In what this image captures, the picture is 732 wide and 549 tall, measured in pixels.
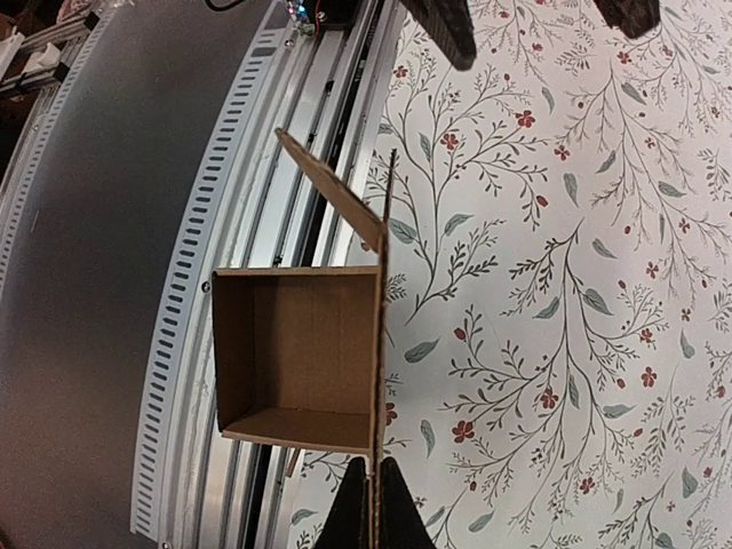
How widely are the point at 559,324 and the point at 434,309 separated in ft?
0.34

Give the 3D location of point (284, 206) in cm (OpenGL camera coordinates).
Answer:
(-7.5, 5.9, -34.1)

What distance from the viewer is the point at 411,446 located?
28.8 centimetres

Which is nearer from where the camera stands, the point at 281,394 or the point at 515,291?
the point at 281,394

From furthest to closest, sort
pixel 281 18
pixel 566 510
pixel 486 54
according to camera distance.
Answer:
pixel 281 18, pixel 486 54, pixel 566 510

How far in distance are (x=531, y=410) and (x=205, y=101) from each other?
17.46 inches

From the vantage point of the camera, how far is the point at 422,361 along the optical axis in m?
0.30

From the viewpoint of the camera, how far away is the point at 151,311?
1.125 ft

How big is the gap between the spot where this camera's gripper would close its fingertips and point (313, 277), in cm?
19.5

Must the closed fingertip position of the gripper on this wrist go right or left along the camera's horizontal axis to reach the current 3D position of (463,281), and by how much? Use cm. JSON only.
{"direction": "right", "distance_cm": 7.5}

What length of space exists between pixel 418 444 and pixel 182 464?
0.22m

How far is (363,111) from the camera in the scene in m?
0.35

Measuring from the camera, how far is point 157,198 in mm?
366

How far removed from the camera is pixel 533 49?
13.20 inches

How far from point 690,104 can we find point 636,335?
270 millimetres

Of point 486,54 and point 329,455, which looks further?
point 486,54

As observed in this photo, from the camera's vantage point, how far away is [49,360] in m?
0.36

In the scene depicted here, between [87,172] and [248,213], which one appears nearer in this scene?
[248,213]

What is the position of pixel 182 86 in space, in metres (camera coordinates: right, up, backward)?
(-0.221, 0.221, -0.393)

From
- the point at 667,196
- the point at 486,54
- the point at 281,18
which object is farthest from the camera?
the point at 281,18

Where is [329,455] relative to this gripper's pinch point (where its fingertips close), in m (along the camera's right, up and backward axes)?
(-0.032, -0.098, -0.203)

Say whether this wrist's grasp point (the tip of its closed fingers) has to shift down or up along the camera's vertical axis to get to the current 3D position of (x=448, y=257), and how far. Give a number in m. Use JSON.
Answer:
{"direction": "up", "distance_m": 0.064}

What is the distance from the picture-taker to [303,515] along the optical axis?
289 millimetres

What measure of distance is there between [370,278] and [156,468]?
0.28 m

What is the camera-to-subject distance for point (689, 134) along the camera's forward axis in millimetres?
294

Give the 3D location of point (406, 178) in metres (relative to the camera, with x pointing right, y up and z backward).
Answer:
(0.033, 0.080, -0.329)

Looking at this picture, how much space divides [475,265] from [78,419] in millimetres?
451
